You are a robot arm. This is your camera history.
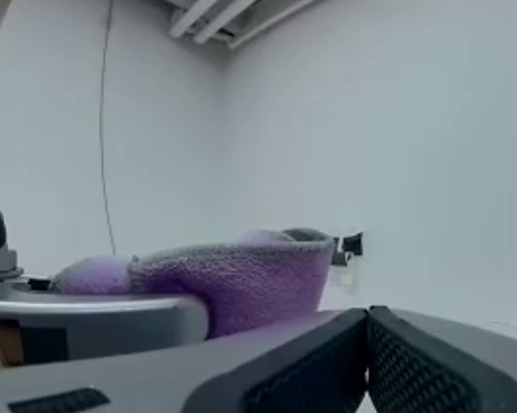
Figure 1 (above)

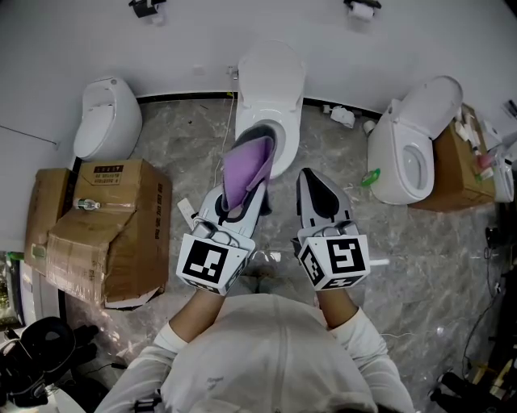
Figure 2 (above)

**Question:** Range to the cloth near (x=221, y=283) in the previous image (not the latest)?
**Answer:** Maybe 0.14 m.

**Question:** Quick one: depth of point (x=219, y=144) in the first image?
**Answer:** 2.28 m from the camera.

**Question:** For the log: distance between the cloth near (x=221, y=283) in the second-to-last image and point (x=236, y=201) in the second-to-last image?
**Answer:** It comes to 1.93 m.

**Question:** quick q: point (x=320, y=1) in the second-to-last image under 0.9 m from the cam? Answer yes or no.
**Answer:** no

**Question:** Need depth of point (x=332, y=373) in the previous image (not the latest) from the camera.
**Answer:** I'd estimate 0.08 m.

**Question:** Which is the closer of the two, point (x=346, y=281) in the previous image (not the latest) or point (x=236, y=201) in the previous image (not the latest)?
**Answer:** Closer: point (x=346, y=281) in the previous image (not the latest)

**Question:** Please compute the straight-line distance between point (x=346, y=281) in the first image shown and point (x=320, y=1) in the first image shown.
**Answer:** Best guess: 1.64 m.

